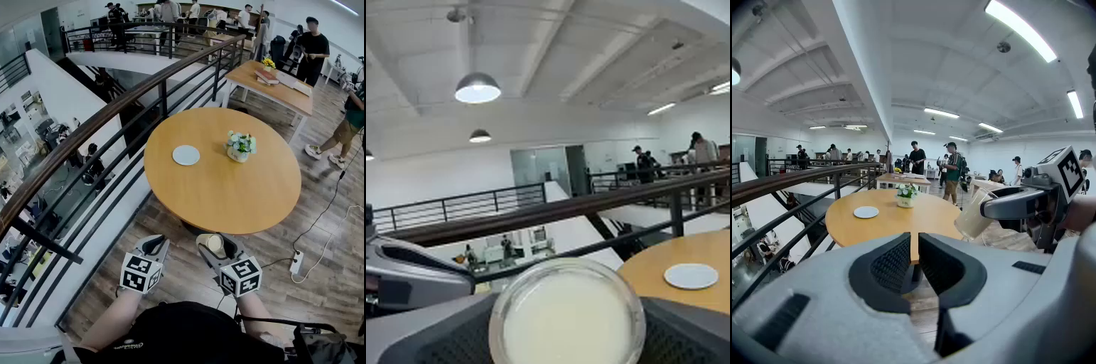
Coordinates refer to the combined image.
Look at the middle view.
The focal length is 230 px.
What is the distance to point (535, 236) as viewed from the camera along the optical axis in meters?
6.544

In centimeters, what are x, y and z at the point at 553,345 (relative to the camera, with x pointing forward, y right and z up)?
(7.0, 0.1, -5.8)

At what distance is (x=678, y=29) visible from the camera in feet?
10.842

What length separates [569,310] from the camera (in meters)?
0.074

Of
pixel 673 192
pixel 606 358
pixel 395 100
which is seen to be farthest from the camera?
pixel 395 100

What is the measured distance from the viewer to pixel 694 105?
19.668ft

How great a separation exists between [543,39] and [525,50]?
55.7 centimetres

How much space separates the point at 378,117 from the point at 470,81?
4863 mm

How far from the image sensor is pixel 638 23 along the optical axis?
11.349ft

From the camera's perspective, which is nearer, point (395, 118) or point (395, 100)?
point (395, 100)

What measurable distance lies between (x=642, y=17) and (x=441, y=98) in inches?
192.00

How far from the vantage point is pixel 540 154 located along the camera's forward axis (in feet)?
22.386

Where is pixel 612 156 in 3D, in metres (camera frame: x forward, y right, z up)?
(7.096, 2.069, 0.838)

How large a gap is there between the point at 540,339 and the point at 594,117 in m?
7.562

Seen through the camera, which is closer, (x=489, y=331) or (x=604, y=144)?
(x=489, y=331)

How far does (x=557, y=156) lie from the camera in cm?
694.2

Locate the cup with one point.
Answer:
[567,333]

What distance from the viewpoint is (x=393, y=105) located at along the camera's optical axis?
4.985 m
